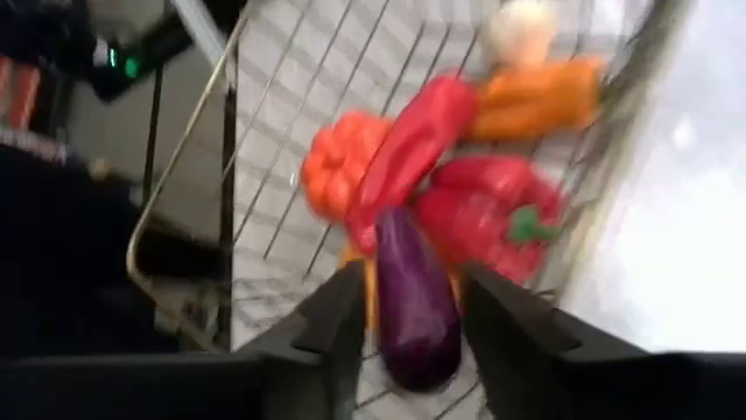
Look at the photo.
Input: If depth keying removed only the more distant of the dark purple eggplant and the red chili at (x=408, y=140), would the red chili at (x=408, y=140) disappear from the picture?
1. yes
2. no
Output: 1.
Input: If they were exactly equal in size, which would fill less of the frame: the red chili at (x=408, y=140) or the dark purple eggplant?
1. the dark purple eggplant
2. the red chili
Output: 2.
